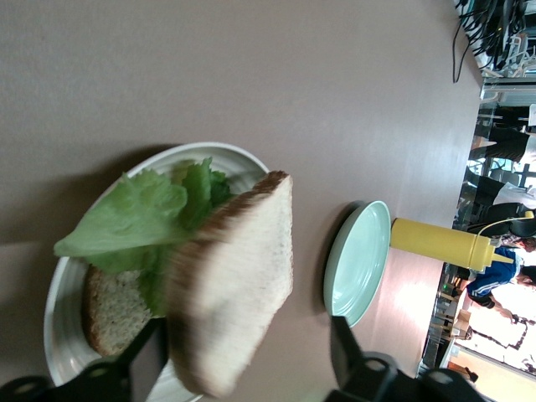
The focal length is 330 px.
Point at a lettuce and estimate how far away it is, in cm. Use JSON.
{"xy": [143, 213], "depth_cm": 16.7}
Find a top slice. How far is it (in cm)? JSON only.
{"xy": [234, 280], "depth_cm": 15.9}
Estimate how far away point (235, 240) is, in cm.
15.7
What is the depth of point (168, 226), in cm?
17.7
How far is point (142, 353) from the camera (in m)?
0.125
